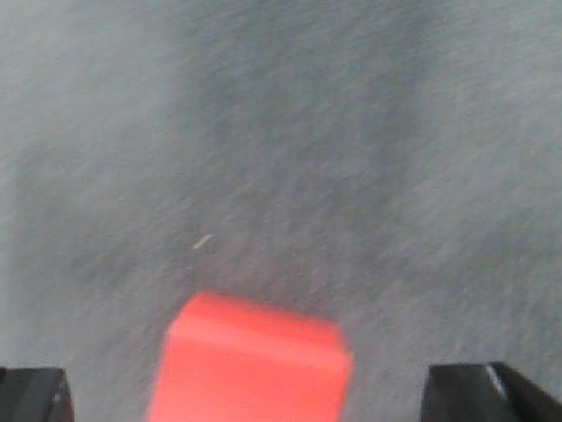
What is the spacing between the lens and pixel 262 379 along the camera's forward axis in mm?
134

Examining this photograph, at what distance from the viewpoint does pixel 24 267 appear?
165 millimetres

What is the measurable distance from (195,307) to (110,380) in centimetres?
3.5

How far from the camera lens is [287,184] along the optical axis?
16.7 cm

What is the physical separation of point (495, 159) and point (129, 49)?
0.091 m

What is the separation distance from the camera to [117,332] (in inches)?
6.54

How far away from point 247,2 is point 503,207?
0.078 metres

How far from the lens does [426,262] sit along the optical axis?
0.169 m

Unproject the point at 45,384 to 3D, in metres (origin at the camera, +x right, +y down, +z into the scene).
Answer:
(-0.036, 0.027, 0.104)

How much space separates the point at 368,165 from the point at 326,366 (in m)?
0.054

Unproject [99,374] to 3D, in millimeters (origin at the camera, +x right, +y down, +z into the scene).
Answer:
(-44, 40, 166)

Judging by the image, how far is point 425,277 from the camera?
0.169 meters

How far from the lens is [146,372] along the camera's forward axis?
6.55 inches

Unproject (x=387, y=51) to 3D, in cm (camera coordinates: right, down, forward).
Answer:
(2.5, -3.8, 16.8)

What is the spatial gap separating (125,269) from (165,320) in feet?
0.051

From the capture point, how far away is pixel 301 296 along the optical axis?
16.7 cm

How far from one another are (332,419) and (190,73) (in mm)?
86

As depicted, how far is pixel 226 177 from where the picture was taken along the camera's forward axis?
0.167 meters
